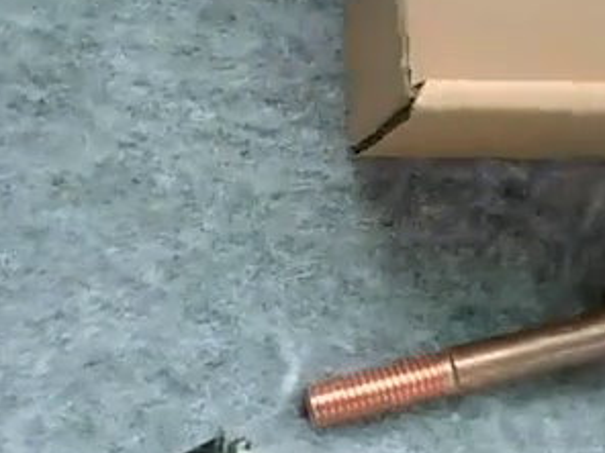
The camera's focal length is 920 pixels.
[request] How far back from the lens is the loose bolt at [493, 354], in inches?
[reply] About 7.1 in.
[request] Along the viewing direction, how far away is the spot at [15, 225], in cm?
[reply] The camera is 18.0 cm from the spot at [15, 225].
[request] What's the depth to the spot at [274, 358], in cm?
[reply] 18.2 cm from the camera.
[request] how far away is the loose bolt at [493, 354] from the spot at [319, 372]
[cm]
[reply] Roughly 3.4 cm.
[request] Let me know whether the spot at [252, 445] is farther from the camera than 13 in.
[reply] No
